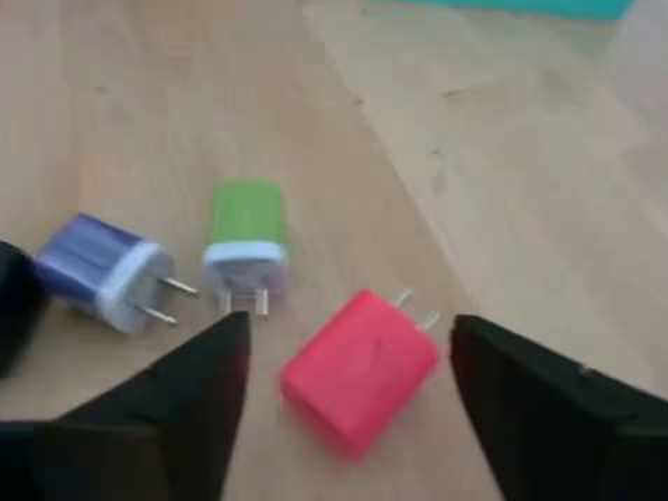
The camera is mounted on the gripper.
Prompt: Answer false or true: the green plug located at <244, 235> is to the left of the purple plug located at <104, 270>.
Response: false

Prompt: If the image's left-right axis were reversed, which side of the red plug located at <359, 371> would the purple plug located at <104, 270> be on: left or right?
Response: right

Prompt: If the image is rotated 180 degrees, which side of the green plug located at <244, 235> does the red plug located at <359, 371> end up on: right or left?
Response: left

